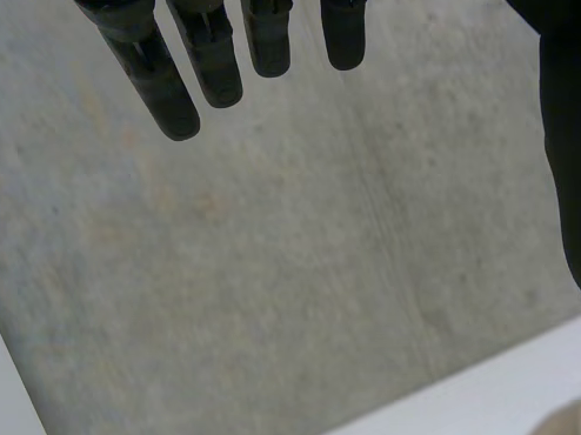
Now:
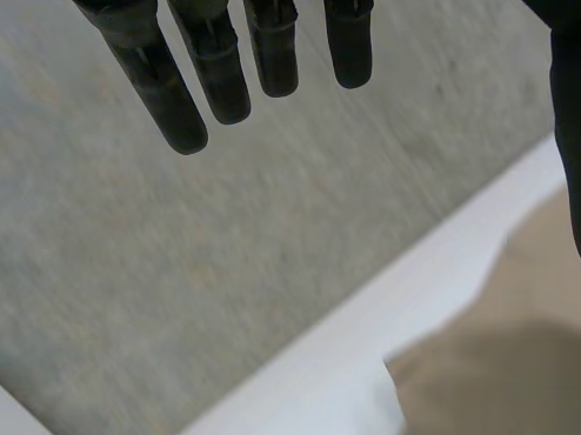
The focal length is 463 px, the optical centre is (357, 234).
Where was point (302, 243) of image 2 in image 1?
[320, 371]
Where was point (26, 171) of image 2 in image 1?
[126, 257]
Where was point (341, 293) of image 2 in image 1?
[339, 419]
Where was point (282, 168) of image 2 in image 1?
[324, 308]
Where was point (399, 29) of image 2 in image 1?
[445, 225]
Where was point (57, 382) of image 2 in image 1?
[85, 433]
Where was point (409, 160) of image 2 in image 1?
[424, 326]
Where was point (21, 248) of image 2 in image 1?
[100, 317]
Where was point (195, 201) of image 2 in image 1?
[248, 316]
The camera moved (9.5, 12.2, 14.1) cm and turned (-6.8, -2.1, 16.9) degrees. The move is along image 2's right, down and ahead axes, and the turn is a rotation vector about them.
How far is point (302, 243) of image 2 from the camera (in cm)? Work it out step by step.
Match in image 1: (320, 371)
Lens distortion: small
Without the rotation = (320, 371) rotated by (6.8, 2.1, -16.9) degrees = (370, 316)
Shift in y = 316 − 243 = 73 px
Pixels from centre = 316 − 234 = 82 px
Depth = (focal length × move down − pixels from centre × move ahead) / shift = (463 × 12.2 − 82 × 14.1) / 73 = (5648.6 − 1156.2) / 73 = 4492.4 / 73 = 61.5 cm
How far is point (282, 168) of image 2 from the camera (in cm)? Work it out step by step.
Match in image 1: (324, 308)
Lens distortion: small
Without the rotation = (324, 308) rotated by (6.8, 2.1, -16.9) degrees = (356, 257)
Shift in y = 257 − 168 = 89 px
Pixels from centre = 257 − 234 = 23 px
Depth = (focal length × move down − pixels from centre × move ahead) / shift = (463 × 12.2 − 23 × 14.1) / 89 = (5648.6 − 324.3) / 89 = 5324.3 / 89 = 59.8 cm
